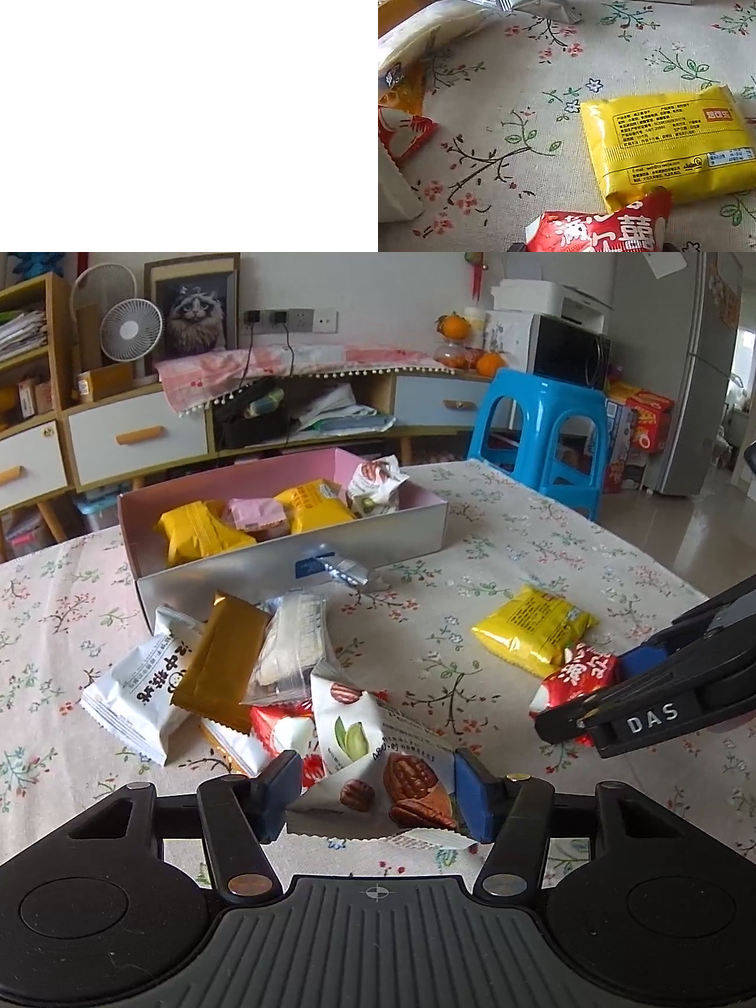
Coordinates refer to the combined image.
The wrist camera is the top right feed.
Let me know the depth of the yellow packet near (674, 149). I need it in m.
That's 0.17 m.
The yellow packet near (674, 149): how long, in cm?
Estimated 8 cm.
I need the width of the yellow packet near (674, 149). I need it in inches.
My estimate is 2 in.
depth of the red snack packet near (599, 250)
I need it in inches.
I'd estimate 5 in.
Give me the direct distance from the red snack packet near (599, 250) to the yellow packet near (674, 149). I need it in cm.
Best guess: 7 cm.
